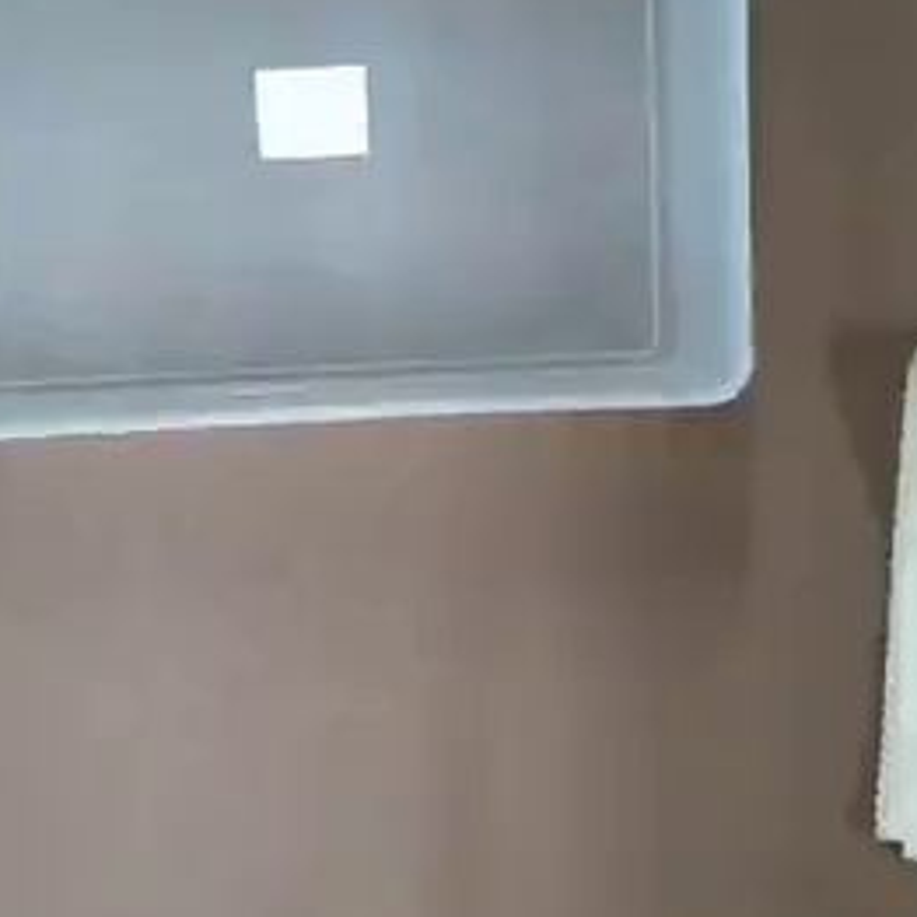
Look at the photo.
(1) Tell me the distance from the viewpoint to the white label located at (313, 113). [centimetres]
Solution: 56.5 centimetres
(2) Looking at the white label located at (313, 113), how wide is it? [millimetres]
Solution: 47 millimetres
